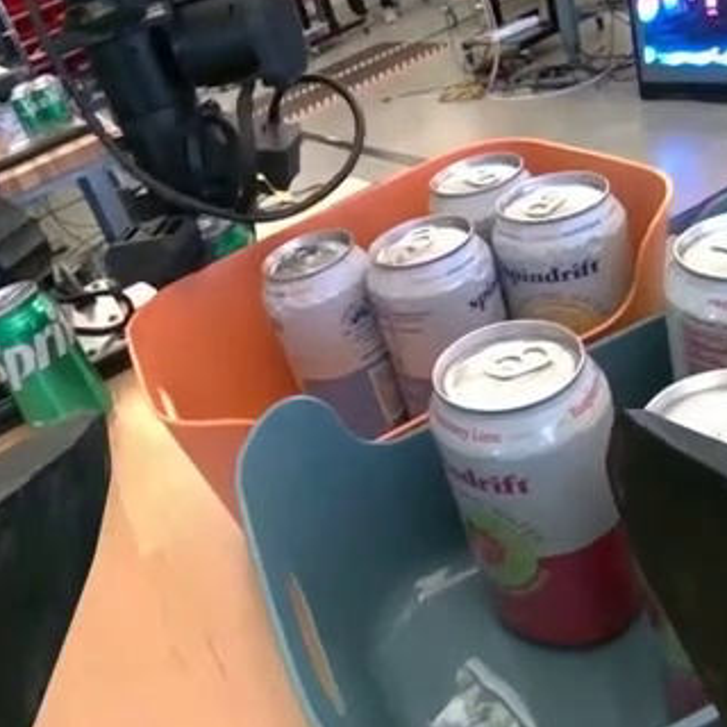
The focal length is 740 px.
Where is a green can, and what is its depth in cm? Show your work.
Location: (32, 353)
Endpoints: (3, 380), (73, 337)
Apparent size = √((73 - 3)² + (380 - 337)²) = 82 px
Physical size ≈ 5.8 cm
Distance = focal length · physical size / apparent size = 740 · 5.8 / 82 = 52.3 cm
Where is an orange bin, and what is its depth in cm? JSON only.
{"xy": [214, 373], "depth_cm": 46.7}
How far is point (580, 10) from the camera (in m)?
3.699
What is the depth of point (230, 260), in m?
0.460
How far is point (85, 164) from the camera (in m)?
1.836
